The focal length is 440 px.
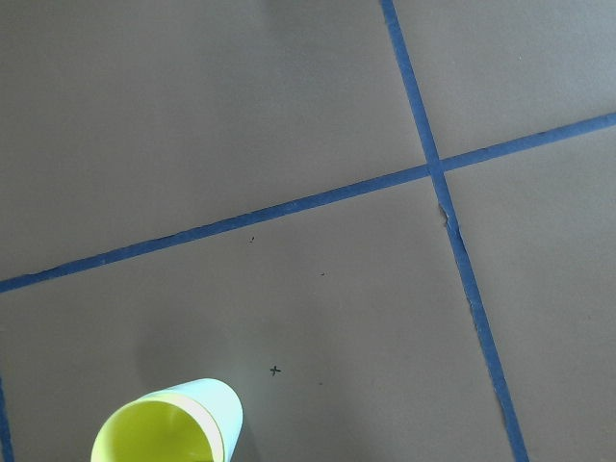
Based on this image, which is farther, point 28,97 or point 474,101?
point 28,97

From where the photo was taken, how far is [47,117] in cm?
39.6

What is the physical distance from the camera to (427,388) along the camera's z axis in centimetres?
34.0

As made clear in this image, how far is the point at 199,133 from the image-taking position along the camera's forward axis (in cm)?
38.0

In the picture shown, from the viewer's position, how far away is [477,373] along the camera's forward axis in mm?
338

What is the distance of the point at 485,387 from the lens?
33.6 centimetres

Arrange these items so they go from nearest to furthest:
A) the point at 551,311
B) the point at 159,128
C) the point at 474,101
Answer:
the point at 551,311 → the point at 474,101 → the point at 159,128

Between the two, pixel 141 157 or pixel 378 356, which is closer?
pixel 378 356

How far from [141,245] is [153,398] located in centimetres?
15.1

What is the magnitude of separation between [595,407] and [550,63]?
26.8 cm

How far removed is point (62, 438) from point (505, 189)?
1.350ft

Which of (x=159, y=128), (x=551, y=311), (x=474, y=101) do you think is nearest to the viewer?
(x=551, y=311)

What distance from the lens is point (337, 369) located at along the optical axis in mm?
348

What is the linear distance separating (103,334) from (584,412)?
1.247ft

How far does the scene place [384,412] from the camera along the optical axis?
0.341 m

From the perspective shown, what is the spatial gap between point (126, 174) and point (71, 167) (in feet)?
0.168

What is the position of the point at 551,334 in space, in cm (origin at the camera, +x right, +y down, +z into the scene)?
(18.3, 7.9, 33.6)

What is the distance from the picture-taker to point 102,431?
259 millimetres

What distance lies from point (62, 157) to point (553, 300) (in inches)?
16.65

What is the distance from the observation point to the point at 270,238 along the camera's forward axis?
14.34 inches

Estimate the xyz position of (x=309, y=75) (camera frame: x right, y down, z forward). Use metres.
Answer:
(0.000, -0.130, 0.376)

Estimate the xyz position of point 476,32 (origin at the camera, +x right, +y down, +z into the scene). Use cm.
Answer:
(13.8, -16.2, 36.6)
